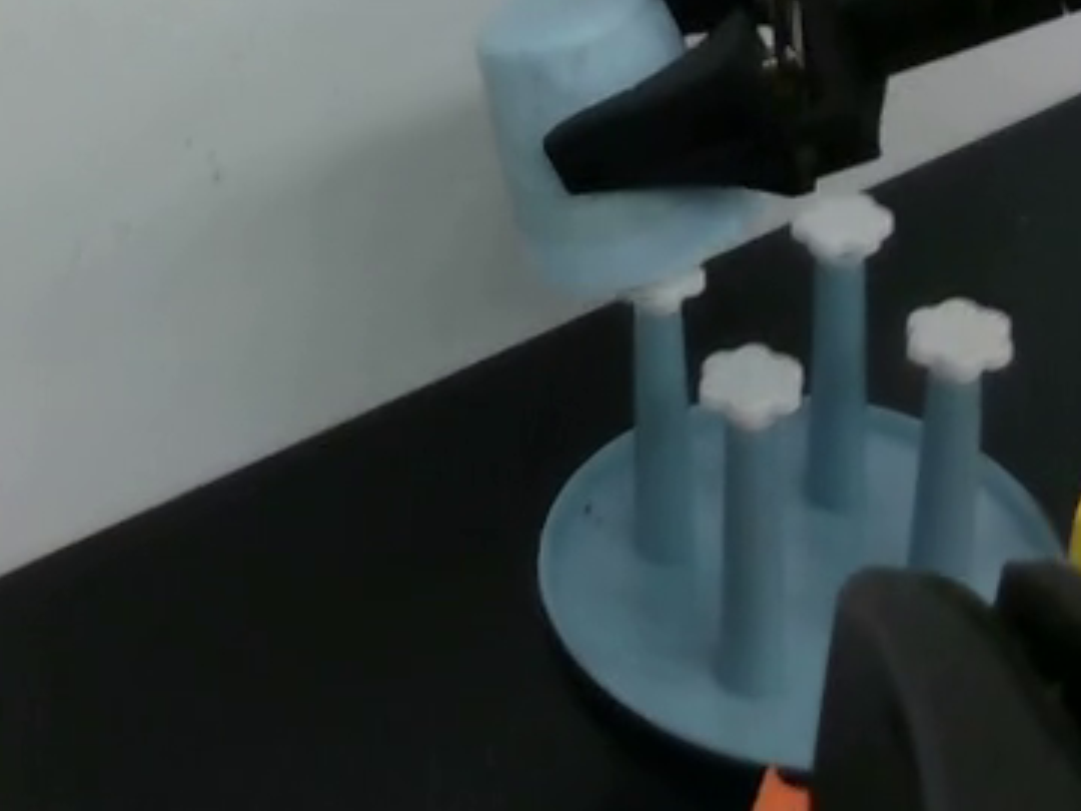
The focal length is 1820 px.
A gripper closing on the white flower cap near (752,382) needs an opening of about thirty-one millimetres.
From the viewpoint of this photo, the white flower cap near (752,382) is five hundred ninety-eight millimetres away.
